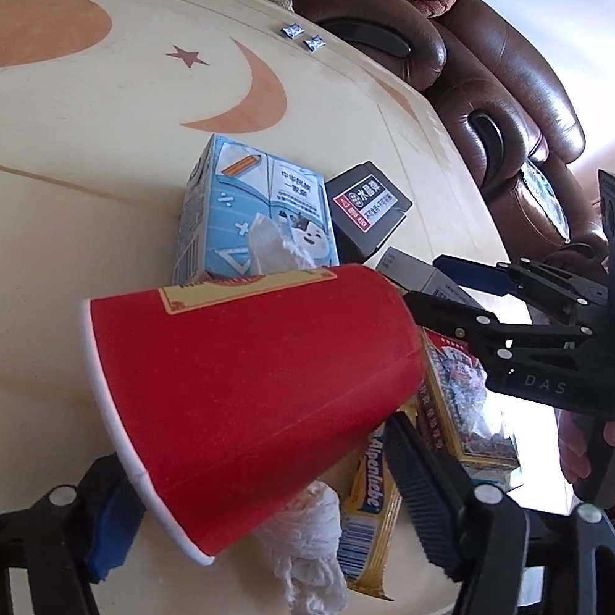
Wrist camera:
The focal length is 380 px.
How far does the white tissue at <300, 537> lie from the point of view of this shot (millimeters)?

The white tissue at <300, 537> sits about 111 millimeters away.

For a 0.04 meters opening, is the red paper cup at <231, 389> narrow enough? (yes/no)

No.

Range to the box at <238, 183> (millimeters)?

155 millimeters.

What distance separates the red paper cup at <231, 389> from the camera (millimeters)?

The camera is 80 millimeters from the red paper cup at <231, 389>.

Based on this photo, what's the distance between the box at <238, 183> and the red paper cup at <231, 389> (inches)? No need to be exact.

Around 4 inches, point to point.

